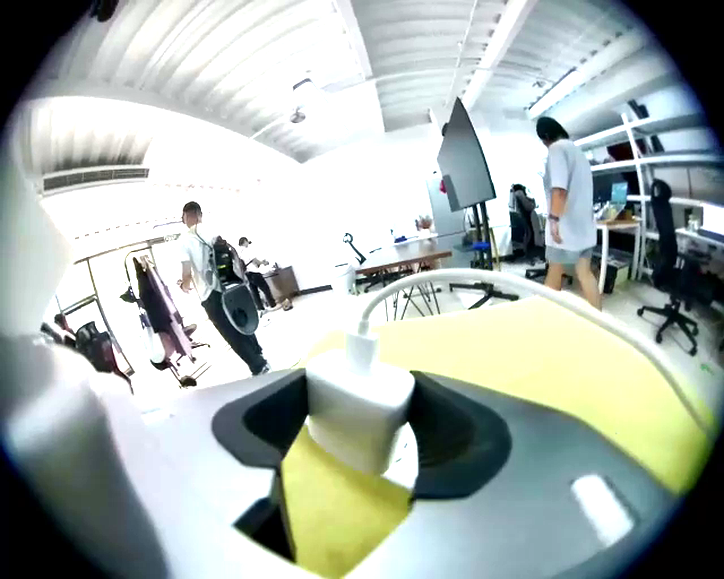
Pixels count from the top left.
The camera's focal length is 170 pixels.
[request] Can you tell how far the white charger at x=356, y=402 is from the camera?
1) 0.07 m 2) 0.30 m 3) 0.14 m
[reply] 1
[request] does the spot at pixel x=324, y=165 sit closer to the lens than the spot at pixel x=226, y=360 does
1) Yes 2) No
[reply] 2
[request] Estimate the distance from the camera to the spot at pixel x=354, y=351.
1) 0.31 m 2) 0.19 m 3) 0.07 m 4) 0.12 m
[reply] 3
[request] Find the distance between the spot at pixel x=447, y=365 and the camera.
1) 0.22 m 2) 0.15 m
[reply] 1
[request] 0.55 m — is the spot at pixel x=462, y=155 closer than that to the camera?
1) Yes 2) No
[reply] 2
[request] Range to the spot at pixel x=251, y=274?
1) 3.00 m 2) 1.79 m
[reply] 1
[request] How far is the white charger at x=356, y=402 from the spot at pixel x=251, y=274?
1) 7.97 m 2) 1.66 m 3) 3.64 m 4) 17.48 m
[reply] 3
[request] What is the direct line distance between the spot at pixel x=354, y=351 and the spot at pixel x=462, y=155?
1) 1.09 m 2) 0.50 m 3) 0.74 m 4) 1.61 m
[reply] 4
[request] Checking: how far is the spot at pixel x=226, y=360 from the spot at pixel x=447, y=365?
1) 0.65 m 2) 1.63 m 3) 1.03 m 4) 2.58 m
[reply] 4
